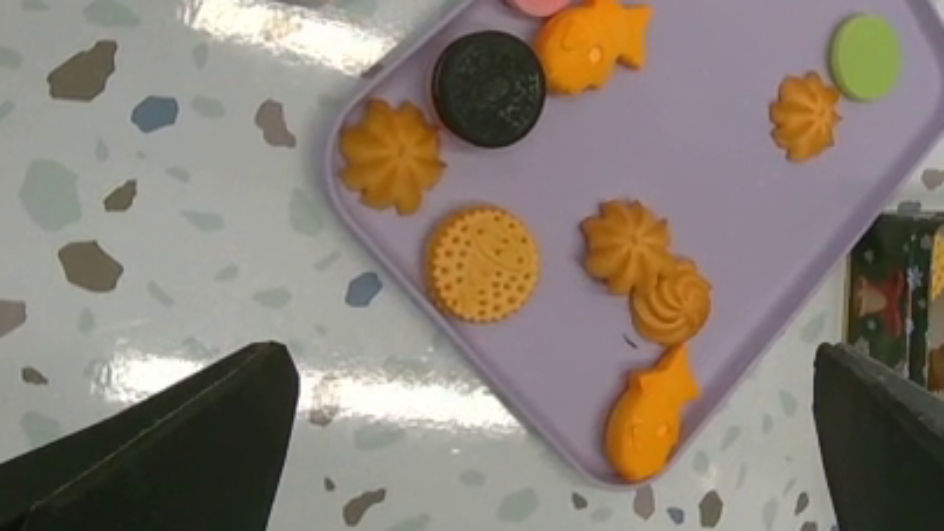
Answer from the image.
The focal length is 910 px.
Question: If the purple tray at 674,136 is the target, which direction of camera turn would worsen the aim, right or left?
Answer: left

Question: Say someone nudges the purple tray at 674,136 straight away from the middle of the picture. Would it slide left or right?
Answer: right

